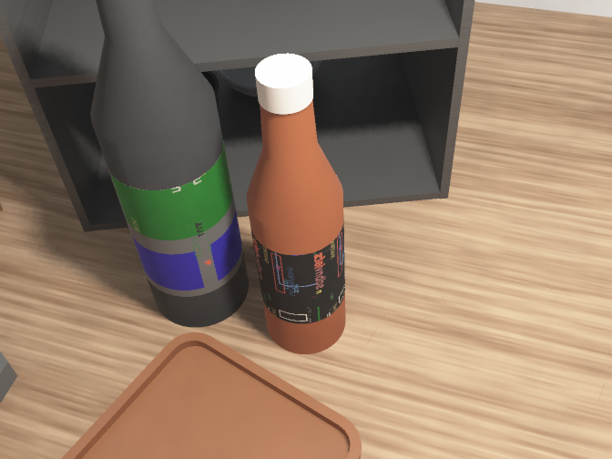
Tell me the distance from the camera to the bottle at 296,214. (in cm) Reply in plain English.
Answer: Estimated at 42.5 centimeters.
Kindly provide the distance between the bottle at 296,214 and the spot at pixel 330,132. (in cm) Reply in plain English.
Answer: About 27.2 centimeters, straight-line.
Is the spot at pixel 461,127 less than 170 centimeters away from where the picture was taken? True or false?
Answer: true
How far from the camera would you say the spot at pixel 404,296 is, in cm? Reply in plain English.
Answer: About 56.3 centimeters.
